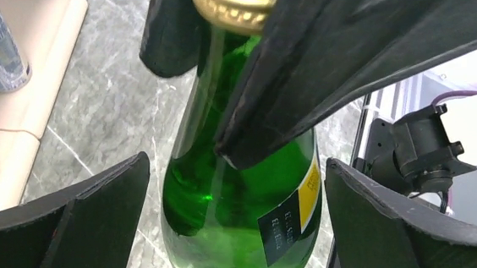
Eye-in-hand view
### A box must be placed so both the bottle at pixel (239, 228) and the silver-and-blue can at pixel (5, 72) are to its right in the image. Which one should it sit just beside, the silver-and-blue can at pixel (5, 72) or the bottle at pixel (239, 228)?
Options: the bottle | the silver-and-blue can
the silver-and-blue can

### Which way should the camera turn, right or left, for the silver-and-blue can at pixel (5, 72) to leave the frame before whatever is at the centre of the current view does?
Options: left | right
right

